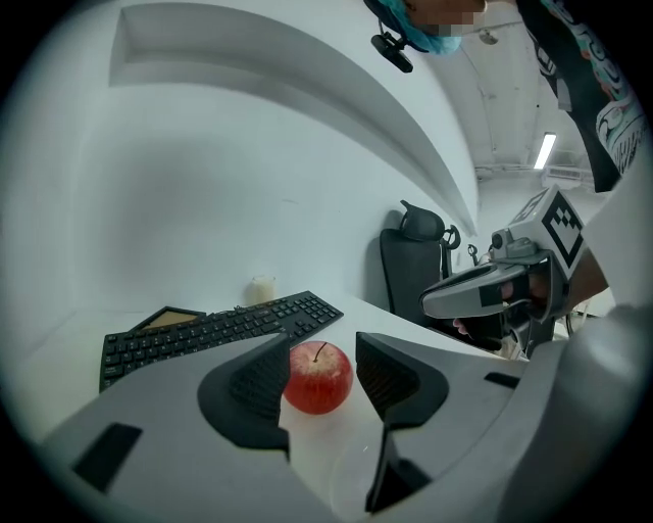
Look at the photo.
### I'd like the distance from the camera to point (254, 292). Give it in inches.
Around 14.2 in.

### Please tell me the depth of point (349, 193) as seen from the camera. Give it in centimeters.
Around 53.5 cm.

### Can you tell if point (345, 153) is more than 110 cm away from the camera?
No.

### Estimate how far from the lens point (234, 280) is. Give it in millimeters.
Around 354 mm.

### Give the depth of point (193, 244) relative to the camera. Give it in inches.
Around 11.3 in.

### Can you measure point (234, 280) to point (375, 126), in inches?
Around 33.2 in.

